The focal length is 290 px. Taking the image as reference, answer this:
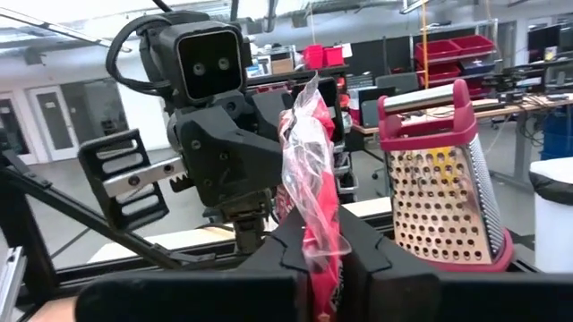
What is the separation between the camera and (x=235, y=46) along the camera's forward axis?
0.667ft

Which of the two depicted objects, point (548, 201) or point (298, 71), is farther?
point (298, 71)

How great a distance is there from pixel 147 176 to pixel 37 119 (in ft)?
19.829

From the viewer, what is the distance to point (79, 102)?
4.716 m

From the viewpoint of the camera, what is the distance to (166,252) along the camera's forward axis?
500 millimetres

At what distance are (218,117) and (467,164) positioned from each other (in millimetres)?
318

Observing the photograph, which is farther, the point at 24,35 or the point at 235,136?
the point at 24,35

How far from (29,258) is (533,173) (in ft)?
5.785

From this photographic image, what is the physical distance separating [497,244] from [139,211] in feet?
1.367

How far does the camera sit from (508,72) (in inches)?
101.40

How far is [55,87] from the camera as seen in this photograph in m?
4.617

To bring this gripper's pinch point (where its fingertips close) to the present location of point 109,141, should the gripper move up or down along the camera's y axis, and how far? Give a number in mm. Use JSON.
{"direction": "up", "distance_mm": 31}

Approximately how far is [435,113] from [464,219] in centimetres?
14.1

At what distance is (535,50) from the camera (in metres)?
4.269

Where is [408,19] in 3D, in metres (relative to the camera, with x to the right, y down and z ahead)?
(1.888, -2.260, 4.499)

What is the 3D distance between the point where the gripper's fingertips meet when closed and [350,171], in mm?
2193

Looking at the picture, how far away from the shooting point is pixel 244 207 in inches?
19.40

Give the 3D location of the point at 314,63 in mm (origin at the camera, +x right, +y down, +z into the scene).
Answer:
(189, -712, 2048)

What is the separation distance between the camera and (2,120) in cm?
447.9

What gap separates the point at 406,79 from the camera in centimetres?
285.8

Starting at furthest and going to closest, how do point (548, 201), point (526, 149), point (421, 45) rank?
point (421, 45) → point (526, 149) → point (548, 201)

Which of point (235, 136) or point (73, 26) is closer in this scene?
point (235, 136)

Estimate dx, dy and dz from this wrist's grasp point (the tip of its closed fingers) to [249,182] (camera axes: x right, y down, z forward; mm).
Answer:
(-31, -8, 43)

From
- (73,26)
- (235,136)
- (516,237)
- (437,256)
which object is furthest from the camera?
(73,26)

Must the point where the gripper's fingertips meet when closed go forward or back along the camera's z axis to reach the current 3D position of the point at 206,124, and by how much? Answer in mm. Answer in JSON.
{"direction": "forward", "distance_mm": 49}

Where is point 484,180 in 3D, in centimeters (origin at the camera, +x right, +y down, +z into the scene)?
(25.2, 2.1, 36.9)

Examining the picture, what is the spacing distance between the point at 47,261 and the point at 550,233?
71.05 inches
